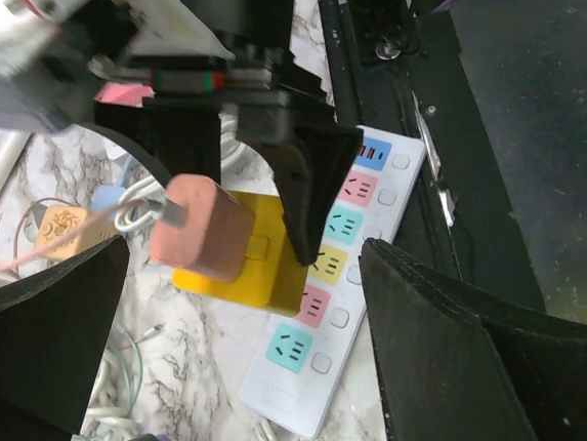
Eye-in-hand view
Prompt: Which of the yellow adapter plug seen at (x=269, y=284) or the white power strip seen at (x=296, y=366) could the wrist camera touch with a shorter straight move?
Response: the yellow adapter plug

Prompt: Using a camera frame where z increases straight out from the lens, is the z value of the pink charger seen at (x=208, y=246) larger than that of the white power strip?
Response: no

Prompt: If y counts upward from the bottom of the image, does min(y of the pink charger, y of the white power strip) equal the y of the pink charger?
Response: no

